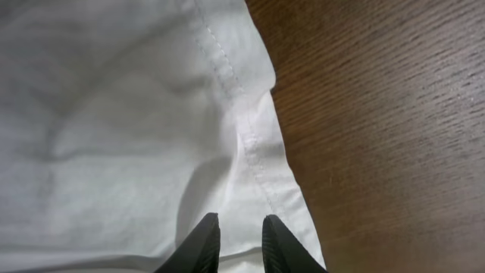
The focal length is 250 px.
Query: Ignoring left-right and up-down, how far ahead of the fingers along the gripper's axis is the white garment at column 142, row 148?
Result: ~4.9 centimeters
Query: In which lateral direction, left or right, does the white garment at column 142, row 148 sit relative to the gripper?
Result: left
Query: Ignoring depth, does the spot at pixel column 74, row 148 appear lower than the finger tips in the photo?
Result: no
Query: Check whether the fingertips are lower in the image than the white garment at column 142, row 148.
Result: yes
